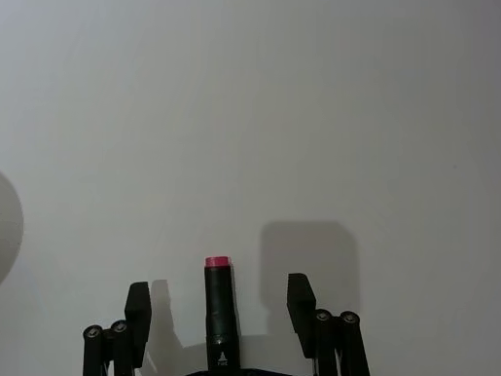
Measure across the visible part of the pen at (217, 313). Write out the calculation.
True size ≈ 1.7 cm
Edges: (206, 313), (237, 313)
Size in the image = 237 - 206 = 31 px
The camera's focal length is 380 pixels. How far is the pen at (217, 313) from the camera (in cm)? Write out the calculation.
Depth = focal length * true size / size in the image = 380 * 1.7 / 31 = 20.8 cm
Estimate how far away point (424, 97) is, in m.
0.256
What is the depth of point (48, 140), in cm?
24.5
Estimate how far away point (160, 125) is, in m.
0.250
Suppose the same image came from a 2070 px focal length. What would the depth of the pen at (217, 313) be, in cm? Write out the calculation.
Depth = focal length * true size / size in the image = 2070 * 1.7 / 31 = 113.5 cm
